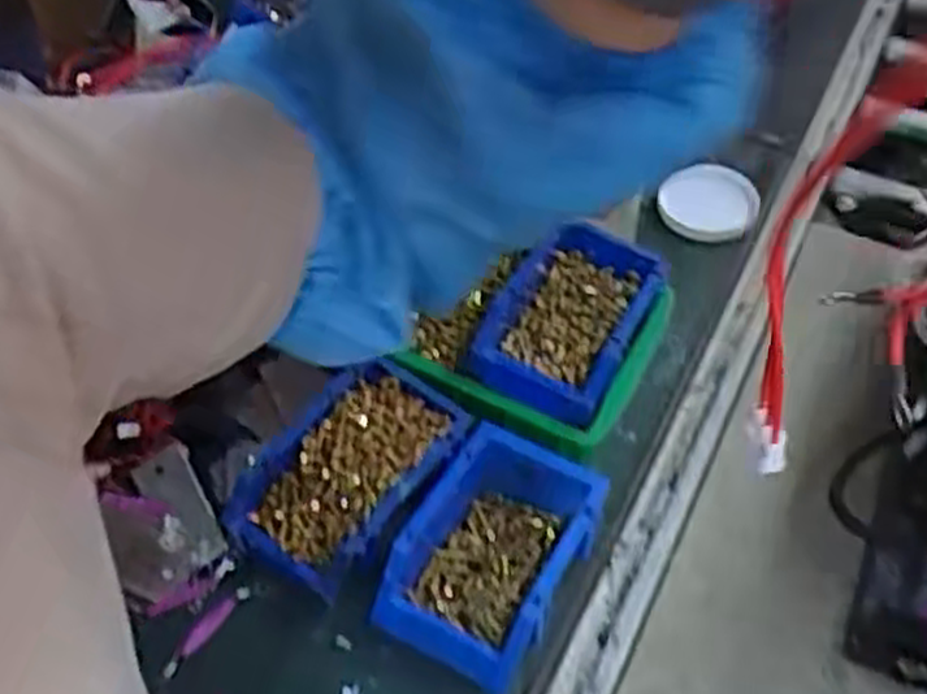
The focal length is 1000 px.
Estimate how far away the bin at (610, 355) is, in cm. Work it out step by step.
Endpoints: (611, 234), (518, 402)
Physical span ≈ 15.4 cm
Apparent span = √((611 − 518)² + (402 − 234)²) = 192 px
Distance from the camera = focal length × physical span / apparent span = 1000 × 15.4 / 192 = 80.2 cm
